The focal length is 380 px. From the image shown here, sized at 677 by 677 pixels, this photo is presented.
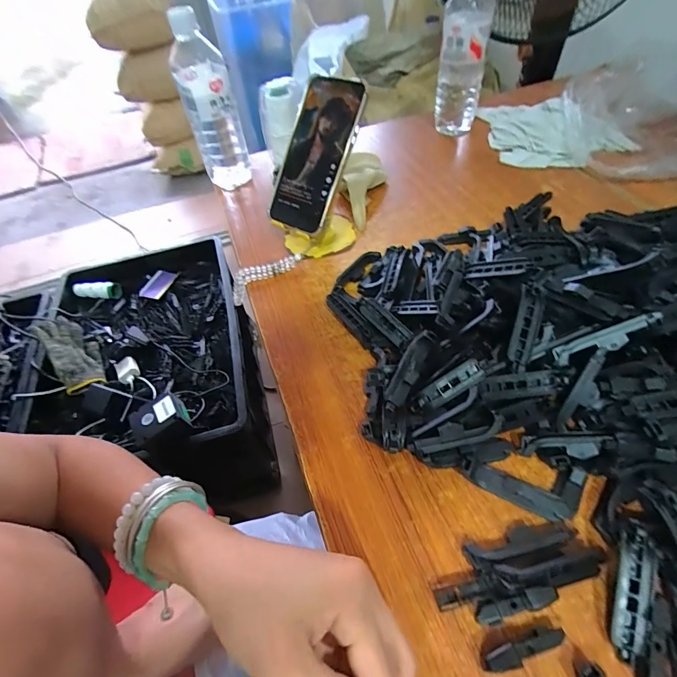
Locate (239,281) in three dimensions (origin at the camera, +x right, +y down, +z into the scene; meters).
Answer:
(-0.119, -0.069, 0.457)

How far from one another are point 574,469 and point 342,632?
204mm

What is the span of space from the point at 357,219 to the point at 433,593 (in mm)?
424

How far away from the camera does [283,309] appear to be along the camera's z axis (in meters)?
0.428

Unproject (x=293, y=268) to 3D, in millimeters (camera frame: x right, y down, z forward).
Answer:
(-55, -84, 463)

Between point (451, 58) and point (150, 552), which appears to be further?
point (451, 58)

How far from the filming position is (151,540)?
224 mm

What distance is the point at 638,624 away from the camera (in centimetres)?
22.2

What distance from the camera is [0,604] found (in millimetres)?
152

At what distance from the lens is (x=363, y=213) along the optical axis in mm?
517

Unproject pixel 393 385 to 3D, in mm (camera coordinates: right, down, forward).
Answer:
(45, 39, 314)

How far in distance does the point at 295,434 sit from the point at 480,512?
15.6 centimetres

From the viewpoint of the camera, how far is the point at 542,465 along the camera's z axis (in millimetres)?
293

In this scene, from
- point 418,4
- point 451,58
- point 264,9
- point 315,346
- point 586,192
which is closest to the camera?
point 315,346

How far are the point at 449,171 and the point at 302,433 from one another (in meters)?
0.492

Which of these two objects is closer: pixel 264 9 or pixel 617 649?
pixel 617 649

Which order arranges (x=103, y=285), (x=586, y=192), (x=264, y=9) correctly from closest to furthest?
(x=586, y=192)
(x=103, y=285)
(x=264, y=9)

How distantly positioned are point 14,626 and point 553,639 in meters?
0.270

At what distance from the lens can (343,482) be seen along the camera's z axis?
0.979 feet

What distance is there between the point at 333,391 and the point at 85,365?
67.9 centimetres

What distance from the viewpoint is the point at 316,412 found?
338mm

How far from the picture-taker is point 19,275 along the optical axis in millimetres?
1538

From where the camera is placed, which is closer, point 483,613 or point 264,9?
point 483,613
